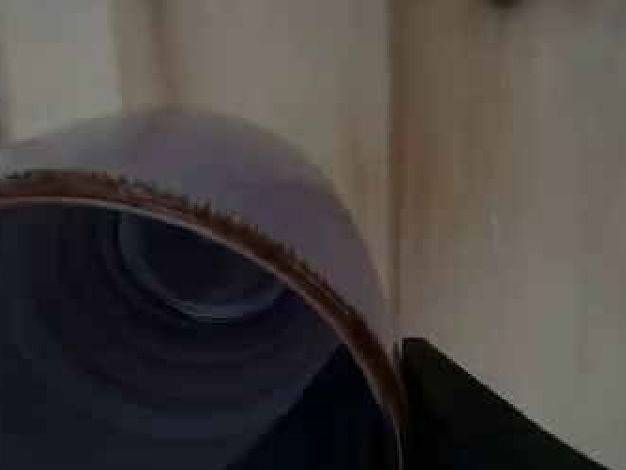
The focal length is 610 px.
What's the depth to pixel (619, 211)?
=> It's roughly 19.2 cm from the lens.
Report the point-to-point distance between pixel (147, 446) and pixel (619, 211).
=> I get 15.8 cm.
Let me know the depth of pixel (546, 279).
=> It's 20.1 cm away.
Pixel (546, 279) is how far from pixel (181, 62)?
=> Best guess: 14.2 cm.
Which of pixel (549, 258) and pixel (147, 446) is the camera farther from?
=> Pixel (549, 258) is further away.
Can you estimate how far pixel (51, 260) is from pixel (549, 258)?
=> I'd say 15.0 cm.
